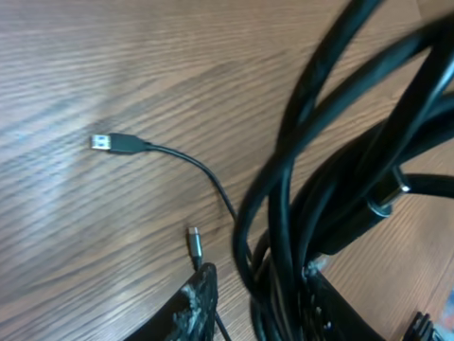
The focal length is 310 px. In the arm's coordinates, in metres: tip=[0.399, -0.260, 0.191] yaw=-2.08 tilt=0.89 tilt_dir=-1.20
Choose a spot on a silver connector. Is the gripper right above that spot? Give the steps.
Silver connector: pixel (100, 140)
Spot straight below the gripper: (259, 279)
Offset right in the image ≈ -0.015 m
Offset up in the image ≈ 0.088 m
Image right, in the arm's axes = (cos(yaw), sin(yaw)) = (cos(-2.08), sin(-2.08)) = (-0.487, -0.873)
Image up, in the arm's axes = (-sin(yaw), cos(yaw)) = (0.873, -0.487)
Move = offset right * image right + offset up * image up = -0.015 * (-0.487, -0.873) + 0.088 * (0.873, -0.487) = (0.084, -0.030) m
Goal = tip + move = (0.399, -0.260) + (0.084, -0.030) = (0.483, -0.290) m
Length of the move = sqrt(0.084^2 + (-0.030)^2) = 0.089 m
Lined up (within 0.02 m)? 0.089 >= 0.02, so no
